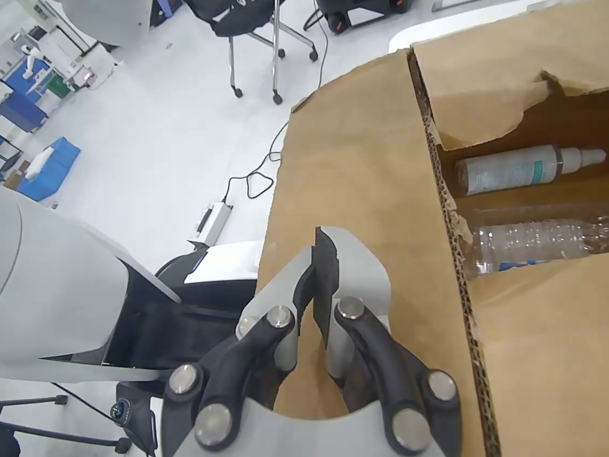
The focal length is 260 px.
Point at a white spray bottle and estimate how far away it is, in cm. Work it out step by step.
Pixel: (524, 169)
Opposite edges: (529, 147), (535, 184)
Size in the image = √((535 − 529)² + (184 − 147)²) = 37 px
True size ≈ 3.7 cm
Distance from the camera = focal length × true size ÷ size in the image = 260 × 3.7 ÷ 37 = 26.0 cm
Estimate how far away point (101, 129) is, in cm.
247.9
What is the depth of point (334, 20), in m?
1.75
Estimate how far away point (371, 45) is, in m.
1.59
